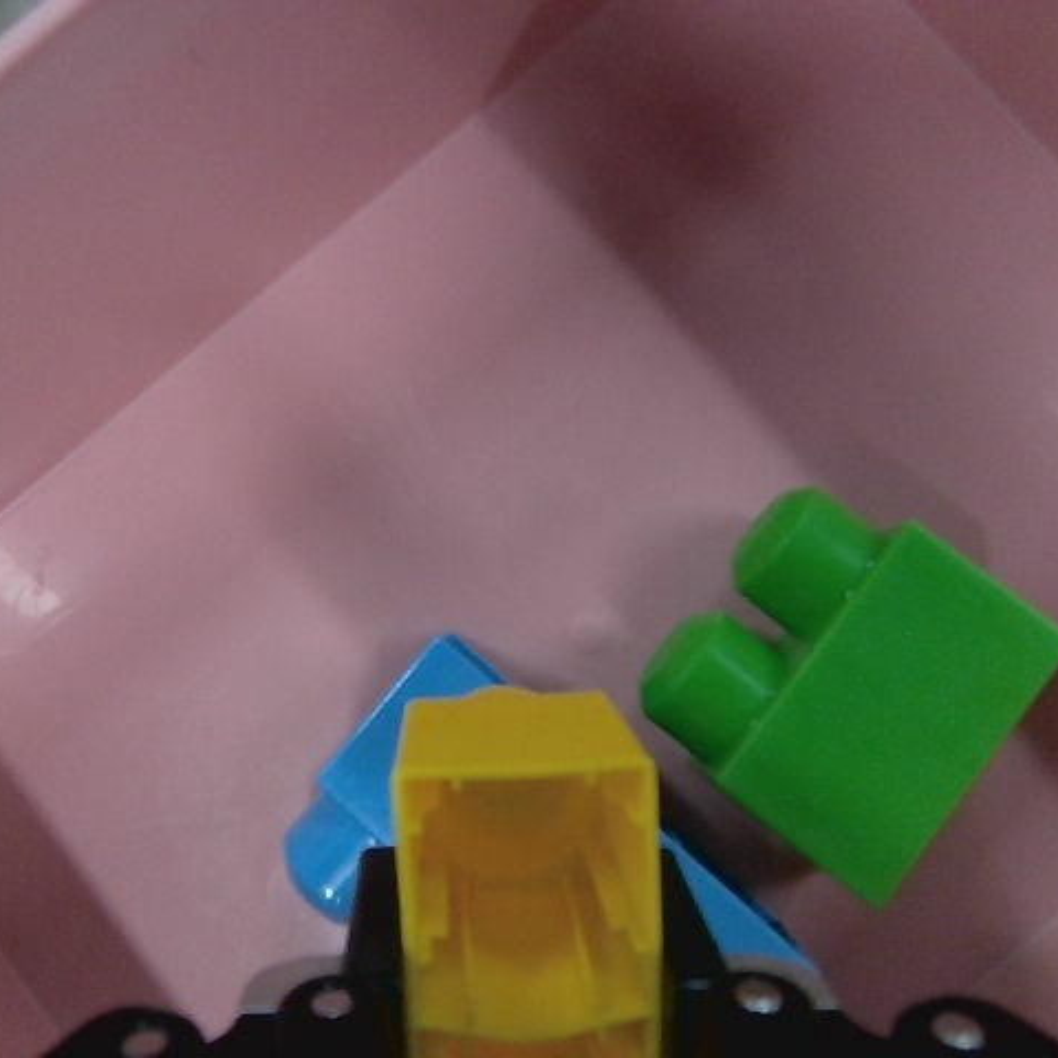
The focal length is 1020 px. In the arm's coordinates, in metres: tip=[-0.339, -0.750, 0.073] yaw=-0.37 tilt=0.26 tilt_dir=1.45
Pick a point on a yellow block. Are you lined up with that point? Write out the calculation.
Yellow block: pixel (523, 792)
Spot straight below the gripper: (528, 899)
Gap right in the picture ≈ 0.000 m
Gap up in the picture ≈ 0.018 m
Picture right, in the arm's axes = (cos(yaw), sin(yaw)) = (cos(-0.37), sin(-0.37)) = (0.932, -0.362)
Picture up, in the arm's axes = (-sin(yaw), cos(yaw)) = (0.362, 0.932)
Move = gap right · picture right + gap up · picture up = 0.000 · (0.932, -0.362) + 0.018 · (0.362, 0.932) = (0.007, 0.017) m
Goal = tip + move = (-0.339, -0.750) + (0.007, 0.017) = (-0.332, -0.733) m
Length of the move = √(0.007² + 0.017²) = 0.018 m
Lined up (within 0.02 m)? 0.018 < 0.02, so yes
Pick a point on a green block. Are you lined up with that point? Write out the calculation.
Green block: pixel (851, 728)
Spot straight below the gripper: (528, 899)
Gap right in the picture ≈ 0.064 m
Gap up in the picture ≈ 0.023 m
Picture right, in the arm's axes = (cos(yaw), sin(yaw)) = (cos(-0.37), sin(-0.37)) = (0.932, -0.362)
Picture up, in the arm's axes = (-sin(yaw), cos(yaw)) = (0.362, 0.932)
Move = gap right · picture right + gap up · picture up = 0.064 · (0.932, -0.362) + 0.023 · (0.362, 0.932) = (0.068, -0.002) m
Goal = tip + move = (-0.339, -0.750) + (0.068, -0.002) = (-0.271, -0.752) m
Length of the move = √(0.068² + (-0.002)²) = 0.068 m
Lined up (within 0.02 m)? 0.068 ≥ 0.02, so no
